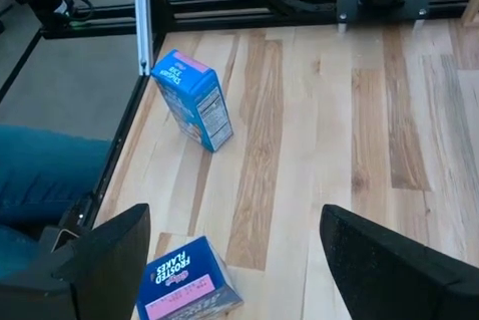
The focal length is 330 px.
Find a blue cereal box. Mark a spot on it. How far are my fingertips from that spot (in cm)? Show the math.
Where the fingertips would meet: at (237, 221), depth ≈ 10.9 cm
Blue cereal box: at (186, 292), depth ≈ 24.7 cm
Ahead = object depth - fingertip depth = 24.7 - 10.9 = 13.8 cm
Right of the fingertips ≈ -2.5 cm
Down from the fingertips ≈ 7.8 cm
Straight-line distance = sqrt(ahead^2 + right^2 + down^2) = sqrt(13.8^2 + (-2.5)^2 + 7.8^2) = 16.0 cm
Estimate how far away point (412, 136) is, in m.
0.40
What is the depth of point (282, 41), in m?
0.54
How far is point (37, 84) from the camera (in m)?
2.04
